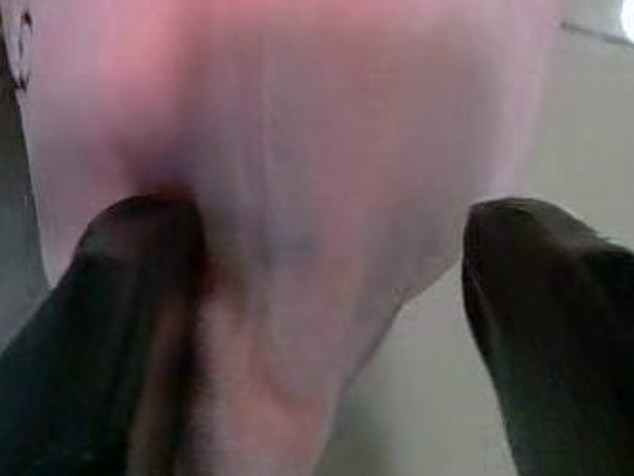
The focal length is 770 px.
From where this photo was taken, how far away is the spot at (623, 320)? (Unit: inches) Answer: I'd estimate 2.8 inches.
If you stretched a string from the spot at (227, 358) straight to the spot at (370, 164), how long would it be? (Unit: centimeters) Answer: 2.7 centimeters or so.
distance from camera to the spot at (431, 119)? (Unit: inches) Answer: About 3.7 inches.
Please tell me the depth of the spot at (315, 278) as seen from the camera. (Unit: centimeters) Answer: I'd estimate 8.8 centimeters.
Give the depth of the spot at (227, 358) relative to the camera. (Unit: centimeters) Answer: Approximately 9.0 centimeters.
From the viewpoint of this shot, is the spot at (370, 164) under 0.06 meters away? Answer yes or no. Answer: No.
